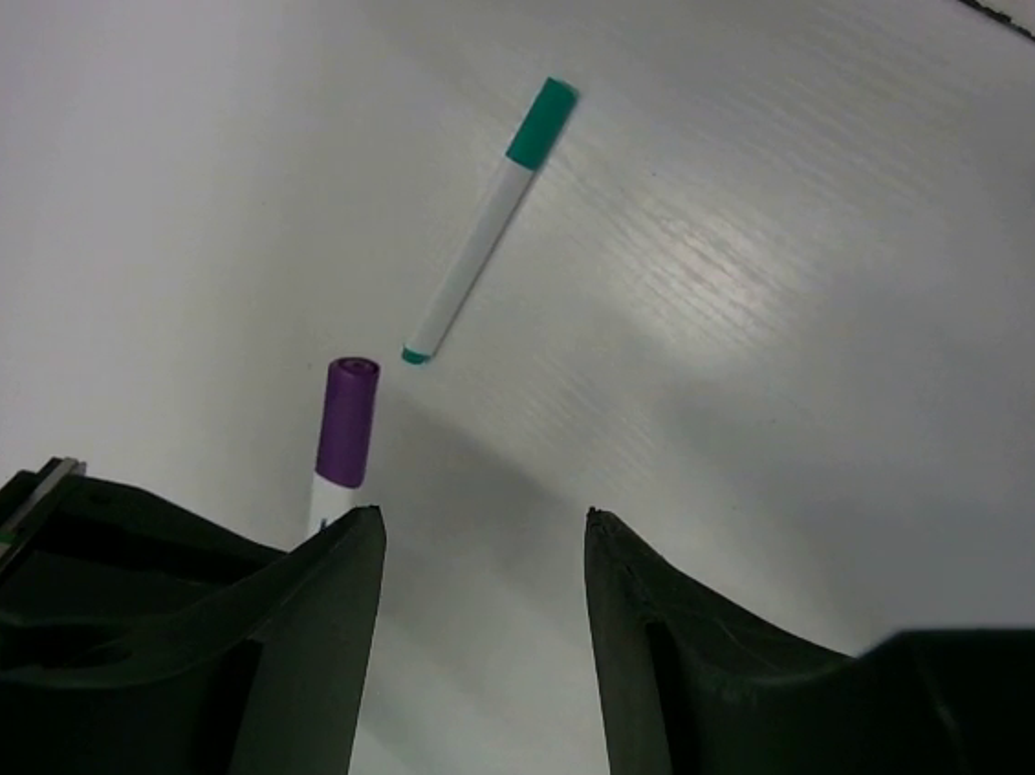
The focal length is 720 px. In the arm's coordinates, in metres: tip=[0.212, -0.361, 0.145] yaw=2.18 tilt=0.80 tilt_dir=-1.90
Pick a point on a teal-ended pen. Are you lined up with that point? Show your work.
Teal-ended pen: at (550, 110)
Where the gripper would land if lowered straight down: (683, 411)
Gap right in the image ≈ -0.052 m
Gap up in the image ≈ 0.105 m
Image right, in the arm's axes = (cos(yaw), sin(yaw)) = (cos(2.18), sin(2.18)) = (-0.572, 0.820)
Image up, in the arm's axes = (-sin(yaw), cos(yaw)) = (-0.820, -0.572)
Move = gap right × image right + gap up × image up = -0.052 × (-0.572, 0.820) + 0.105 × (-0.820, -0.572) = (-0.056, -0.103) m
Goal = tip + move = (0.212, -0.361) + (-0.056, -0.103) = (0.156, -0.464) m
Length of the move = √((-0.056)² + (-0.103)²) = 0.117 m
Lined up (within 0.02 m)? 0.117 ≥ 0.02, so no
